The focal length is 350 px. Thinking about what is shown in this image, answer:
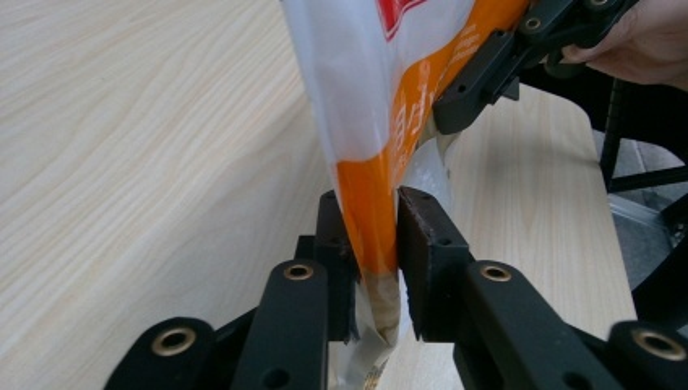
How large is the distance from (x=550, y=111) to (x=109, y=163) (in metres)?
0.369

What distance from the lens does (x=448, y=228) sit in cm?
8.0

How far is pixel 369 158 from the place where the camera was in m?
0.064

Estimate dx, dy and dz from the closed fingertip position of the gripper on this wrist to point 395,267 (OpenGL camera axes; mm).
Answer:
(4, -11, 22)

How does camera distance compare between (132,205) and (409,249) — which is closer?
(409,249)

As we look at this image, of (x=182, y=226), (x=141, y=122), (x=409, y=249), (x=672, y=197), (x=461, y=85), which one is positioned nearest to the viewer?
(x=409, y=249)

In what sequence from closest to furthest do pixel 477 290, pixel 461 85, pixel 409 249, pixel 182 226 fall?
pixel 477 290 < pixel 409 249 < pixel 461 85 < pixel 182 226

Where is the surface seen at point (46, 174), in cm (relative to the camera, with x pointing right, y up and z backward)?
(-16.7, 1.2, -19.6)

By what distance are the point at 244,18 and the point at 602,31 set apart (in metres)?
0.304

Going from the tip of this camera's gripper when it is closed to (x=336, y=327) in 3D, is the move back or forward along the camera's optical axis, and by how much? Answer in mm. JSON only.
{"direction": "back", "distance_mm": 31}

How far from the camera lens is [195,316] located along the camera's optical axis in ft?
0.537

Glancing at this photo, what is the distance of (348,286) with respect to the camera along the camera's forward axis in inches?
3.22

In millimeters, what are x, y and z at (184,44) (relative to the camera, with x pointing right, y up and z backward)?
(-136, 128, -298)

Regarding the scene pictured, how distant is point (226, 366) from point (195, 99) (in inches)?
9.30

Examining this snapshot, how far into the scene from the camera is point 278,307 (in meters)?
0.062

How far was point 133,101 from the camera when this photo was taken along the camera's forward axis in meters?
0.244

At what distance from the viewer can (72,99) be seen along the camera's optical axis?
0.234 m

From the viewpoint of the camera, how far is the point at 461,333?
0.249 ft

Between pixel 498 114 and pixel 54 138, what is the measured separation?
33.6 centimetres

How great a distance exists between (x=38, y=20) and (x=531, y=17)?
14.10 inches

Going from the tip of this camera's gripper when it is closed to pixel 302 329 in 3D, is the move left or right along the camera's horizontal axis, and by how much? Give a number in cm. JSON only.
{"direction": "left", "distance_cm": 1.6}

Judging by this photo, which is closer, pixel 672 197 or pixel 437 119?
pixel 437 119

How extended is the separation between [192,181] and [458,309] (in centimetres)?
18.1

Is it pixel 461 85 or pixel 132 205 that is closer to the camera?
pixel 461 85

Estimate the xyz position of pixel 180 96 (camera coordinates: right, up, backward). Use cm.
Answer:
(-11.9, 7.2, -25.7)

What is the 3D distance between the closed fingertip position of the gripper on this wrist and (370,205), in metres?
0.043

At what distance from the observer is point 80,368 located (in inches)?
5.64
